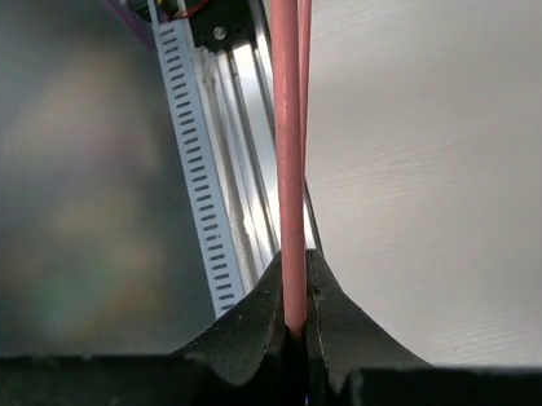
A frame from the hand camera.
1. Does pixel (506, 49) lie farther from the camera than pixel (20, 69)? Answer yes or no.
No.
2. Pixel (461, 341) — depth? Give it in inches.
Its depth is about 18.4 in.
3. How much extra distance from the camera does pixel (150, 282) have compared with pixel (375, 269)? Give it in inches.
3.5 in farther.
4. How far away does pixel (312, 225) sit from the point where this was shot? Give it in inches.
Approximately 20.4 in.
